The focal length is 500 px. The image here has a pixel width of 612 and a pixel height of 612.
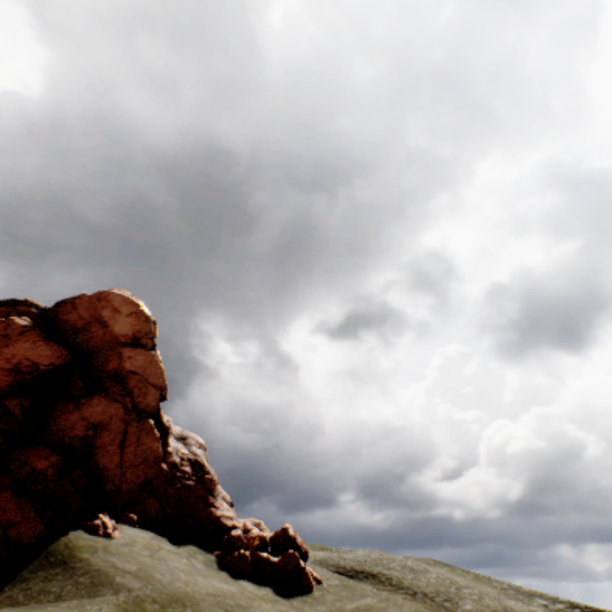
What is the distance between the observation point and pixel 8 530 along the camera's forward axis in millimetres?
11413

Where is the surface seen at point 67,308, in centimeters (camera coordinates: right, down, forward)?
(-855, 27, 1839)

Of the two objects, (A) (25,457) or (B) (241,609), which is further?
(A) (25,457)

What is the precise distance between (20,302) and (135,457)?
23.3ft

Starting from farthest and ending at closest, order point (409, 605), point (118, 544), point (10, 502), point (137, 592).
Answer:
point (409, 605), point (118, 544), point (10, 502), point (137, 592)

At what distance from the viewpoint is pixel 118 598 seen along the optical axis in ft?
31.9

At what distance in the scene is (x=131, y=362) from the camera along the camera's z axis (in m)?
17.2

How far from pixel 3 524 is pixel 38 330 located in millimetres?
6926

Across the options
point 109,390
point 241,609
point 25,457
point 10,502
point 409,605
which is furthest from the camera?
point 109,390

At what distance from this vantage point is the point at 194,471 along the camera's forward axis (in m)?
19.0

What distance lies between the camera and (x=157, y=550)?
1372 centimetres

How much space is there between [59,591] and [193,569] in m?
3.98

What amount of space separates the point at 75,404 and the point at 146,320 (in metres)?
3.73

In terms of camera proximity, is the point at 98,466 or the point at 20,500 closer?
the point at 20,500

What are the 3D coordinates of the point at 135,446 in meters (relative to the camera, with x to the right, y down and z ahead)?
(-5.71, 4.89, 16.65)

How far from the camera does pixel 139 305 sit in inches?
708

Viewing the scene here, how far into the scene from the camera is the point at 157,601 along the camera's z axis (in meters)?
10.00

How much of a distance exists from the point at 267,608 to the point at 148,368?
9.14 m

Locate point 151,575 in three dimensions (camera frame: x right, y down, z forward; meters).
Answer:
(-3.66, 6.49, 11.42)

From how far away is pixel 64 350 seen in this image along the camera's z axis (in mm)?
16436

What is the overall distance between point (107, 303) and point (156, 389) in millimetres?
3530

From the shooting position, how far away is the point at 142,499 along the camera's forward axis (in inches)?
647

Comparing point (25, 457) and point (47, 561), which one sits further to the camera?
point (25, 457)
